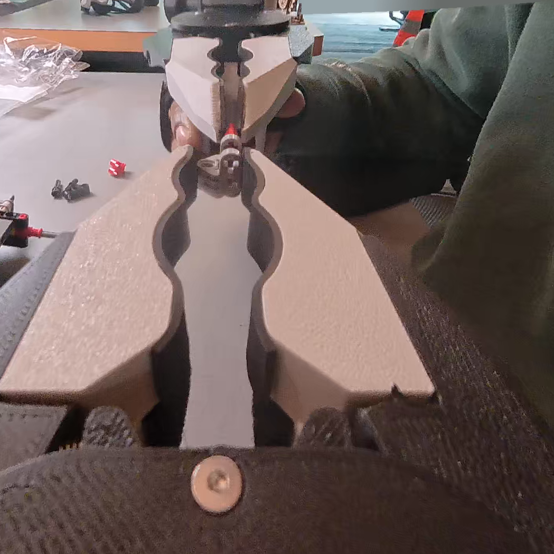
<question>Next, the distance between the spot at pixel [327, 108] and the spot at pixel [341, 248].
a) 58 mm
b) 126 mm
c) 271 mm
d) 27 mm</question>
<answer>c) 271 mm</answer>
<question>For the spot at pixel [453, 230] and the spot at pixel [421, 399], how much farther from the camera is the first?
a) 58 mm
b) 211 mm
c) 110 mm</question>
<answer>b) 211 mm</answer>
<question>Tell me the distance from the viewpoint to the spot at pixel [327, 108].
a) 235 mm
b) 167 mm
c) 331 mm
d) 466 mm</question>
<answer>c) 331 mm</answer>
<question>Is it the spot at pixel [409, 172] or the spot at pixel [19, 297] that's farther from the camera?
a) the spot at pixel [409, 172]
b) the spot at pixel [19, 297]</question>
<answer>a) the spot at pixel [409, 172]</answer>
<question>From where this photo was taken, how far away is the spot at pixel [173, 210]?
a) 99 mm
b) 156 mm
c) 62 mm
d) 248 mm</question>
<answer>a) 99 mm</answer>
<question>Need depth of the spot at pixel [341, 248] from the camera.
a) 204 mm
b) 95 mm</question>
<answer>b) 95 mm</answer>
<question>Please give distance of the spot at pixel [453, 230] from the spot at pixel [19, 297].
a) 263 mm
b) 178 mm
c) 388 mm
d) 574 mm</question>
<answer>a) 263 mm</answer>
<question>What distance is there between the spot at pixel [421, 399] and the spot at pixel [409, 172]?
a) 755 mm
b) 364 mm</question>
<answer>b) 364 mm</answer>
